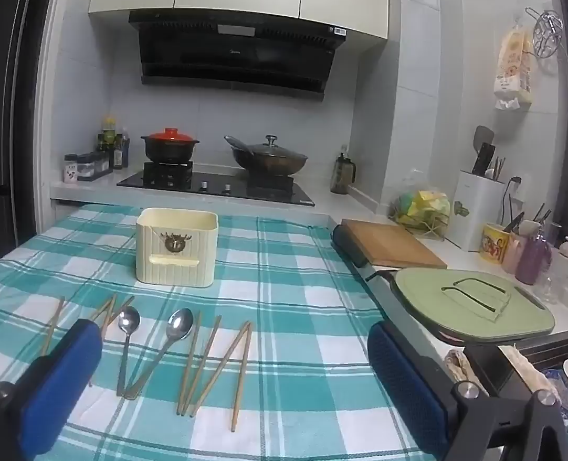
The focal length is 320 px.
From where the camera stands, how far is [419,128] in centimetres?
114.8

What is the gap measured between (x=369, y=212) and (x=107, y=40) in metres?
1.446

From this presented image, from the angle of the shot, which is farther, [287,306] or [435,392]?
[287,306]

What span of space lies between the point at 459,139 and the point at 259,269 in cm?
85.0

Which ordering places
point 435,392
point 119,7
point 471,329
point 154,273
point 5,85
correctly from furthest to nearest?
point 119,7, point 5,85, point 154,273, point 471,329, point 435,392

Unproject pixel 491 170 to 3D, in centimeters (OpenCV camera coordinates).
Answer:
(71.3, -19.5, 91.9)

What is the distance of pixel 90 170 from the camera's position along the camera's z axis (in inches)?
43.37

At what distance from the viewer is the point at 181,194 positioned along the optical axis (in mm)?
1084

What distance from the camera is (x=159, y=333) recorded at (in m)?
0.466

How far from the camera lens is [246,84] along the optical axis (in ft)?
4.858

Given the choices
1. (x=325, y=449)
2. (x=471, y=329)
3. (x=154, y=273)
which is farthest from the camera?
(x=154, y=273)

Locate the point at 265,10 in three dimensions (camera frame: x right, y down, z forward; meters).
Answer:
(-0.040, -0.855, 1.048)

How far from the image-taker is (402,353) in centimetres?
9.7

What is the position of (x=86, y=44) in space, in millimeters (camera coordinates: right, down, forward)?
(-799, -797, 1006)

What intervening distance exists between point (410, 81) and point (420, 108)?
112mm

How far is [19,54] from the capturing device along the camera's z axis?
717mm

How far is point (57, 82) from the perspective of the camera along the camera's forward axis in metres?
0.868

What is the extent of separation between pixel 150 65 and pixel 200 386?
4.602 feet

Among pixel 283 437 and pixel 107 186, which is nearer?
pixel 283 437

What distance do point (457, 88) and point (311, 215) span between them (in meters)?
0.740

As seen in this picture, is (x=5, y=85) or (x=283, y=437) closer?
(x=283, y=437)

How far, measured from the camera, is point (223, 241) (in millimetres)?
890

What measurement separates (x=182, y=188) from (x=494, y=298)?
1.070 metres
